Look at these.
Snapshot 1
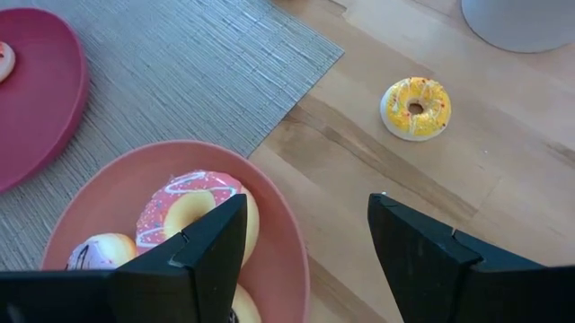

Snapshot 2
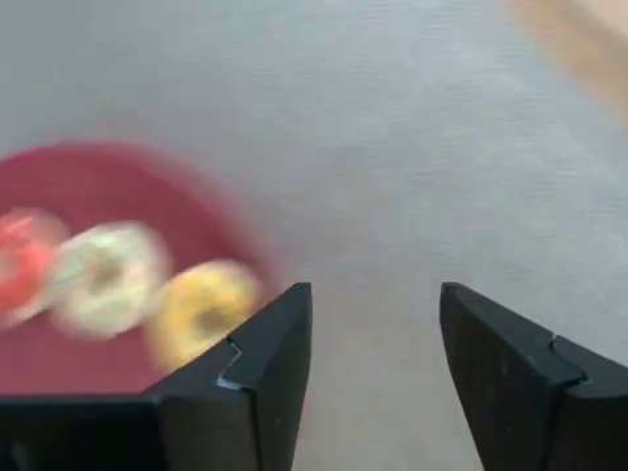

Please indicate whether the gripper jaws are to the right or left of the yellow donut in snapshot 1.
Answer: left
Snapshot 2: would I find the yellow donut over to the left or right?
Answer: left
